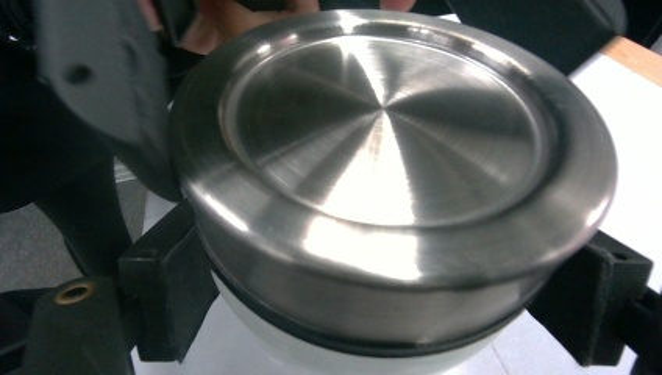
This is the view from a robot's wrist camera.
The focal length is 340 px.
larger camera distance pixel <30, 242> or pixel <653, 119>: Pixel <30, 242>
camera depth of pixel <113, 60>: 8.1 cm
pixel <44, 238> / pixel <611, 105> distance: 143.3 cm
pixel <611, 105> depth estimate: 33.2 cm
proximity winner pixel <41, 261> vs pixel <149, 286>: Pixel <149, 286>
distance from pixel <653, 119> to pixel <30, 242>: 149.1 cm
